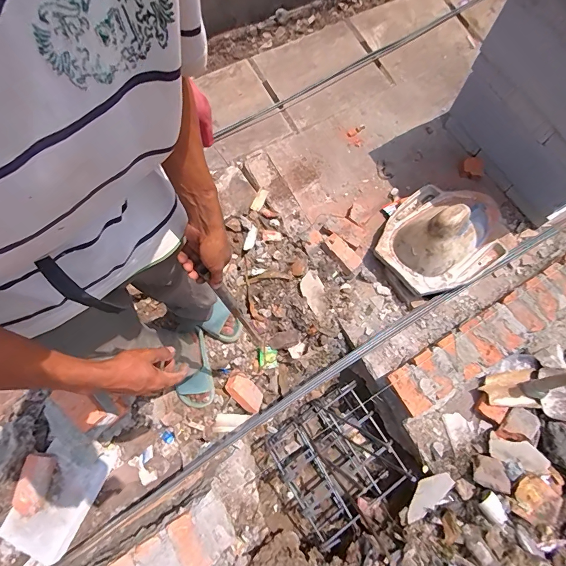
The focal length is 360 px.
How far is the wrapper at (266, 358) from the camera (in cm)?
133.9
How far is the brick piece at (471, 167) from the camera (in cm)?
152.2
